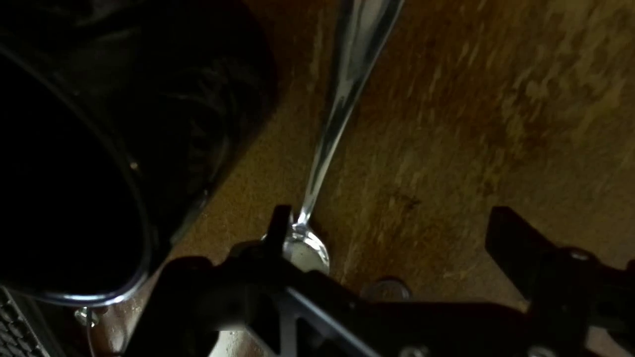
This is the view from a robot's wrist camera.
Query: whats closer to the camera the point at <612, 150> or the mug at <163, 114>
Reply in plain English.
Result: Of the point at <612, 150> and the mug at <163, 114>, the camera is closer to the mug at <163, 114>.
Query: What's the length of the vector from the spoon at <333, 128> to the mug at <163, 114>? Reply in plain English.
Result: Between the spoon at <333, 128> and the mug at <163, 114>, the distance is 87 mm.
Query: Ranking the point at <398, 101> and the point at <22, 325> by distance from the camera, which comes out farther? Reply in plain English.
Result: Depth comparison of the point at <398, 101> and the point at <22, 325>: the farther is the point at <22, 325>.
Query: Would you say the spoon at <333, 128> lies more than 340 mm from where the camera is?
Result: Nope
